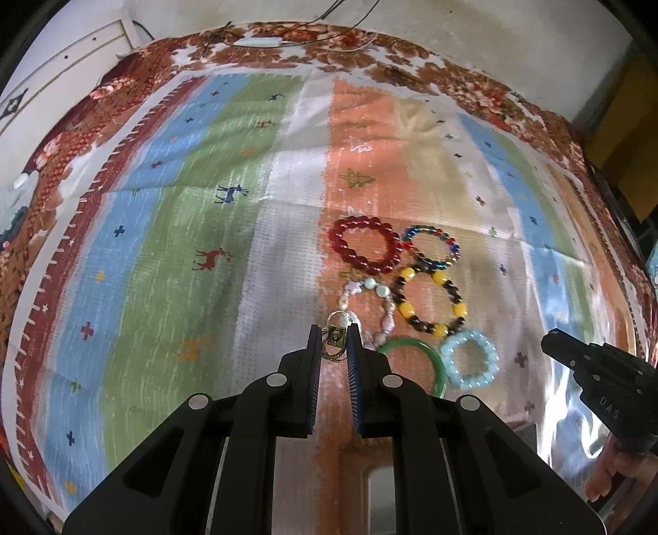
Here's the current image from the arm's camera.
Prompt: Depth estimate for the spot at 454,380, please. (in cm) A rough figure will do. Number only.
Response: 20

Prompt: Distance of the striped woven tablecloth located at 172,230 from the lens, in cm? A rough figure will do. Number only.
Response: 21

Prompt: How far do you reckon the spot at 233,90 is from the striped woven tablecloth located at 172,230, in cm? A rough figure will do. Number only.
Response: 35

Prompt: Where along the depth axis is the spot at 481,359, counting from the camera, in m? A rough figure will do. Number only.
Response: 0.21

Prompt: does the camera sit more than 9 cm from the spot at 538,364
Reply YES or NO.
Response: YES.

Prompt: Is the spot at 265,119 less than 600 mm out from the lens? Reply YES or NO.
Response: YES.

